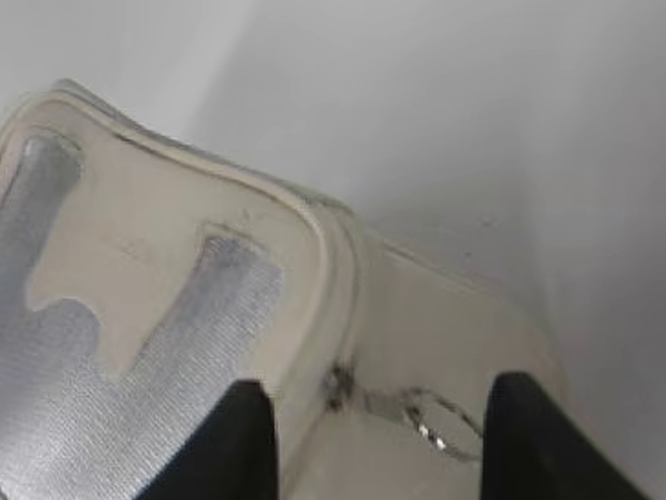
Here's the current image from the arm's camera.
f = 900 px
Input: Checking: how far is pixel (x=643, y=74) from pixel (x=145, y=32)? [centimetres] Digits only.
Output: 27.5
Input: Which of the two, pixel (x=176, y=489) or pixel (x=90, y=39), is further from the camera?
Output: pixel (x=90, y=39)
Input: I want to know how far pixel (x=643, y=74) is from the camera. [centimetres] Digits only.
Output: 29.2
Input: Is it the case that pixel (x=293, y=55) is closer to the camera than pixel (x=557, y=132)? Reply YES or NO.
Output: NO
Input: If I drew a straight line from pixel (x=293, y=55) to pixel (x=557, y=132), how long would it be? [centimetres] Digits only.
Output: 14.2
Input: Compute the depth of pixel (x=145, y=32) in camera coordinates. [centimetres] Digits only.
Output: 47.4
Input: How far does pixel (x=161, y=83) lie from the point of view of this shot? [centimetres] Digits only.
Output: 45.2
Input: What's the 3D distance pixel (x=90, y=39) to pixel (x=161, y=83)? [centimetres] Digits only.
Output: 7.7
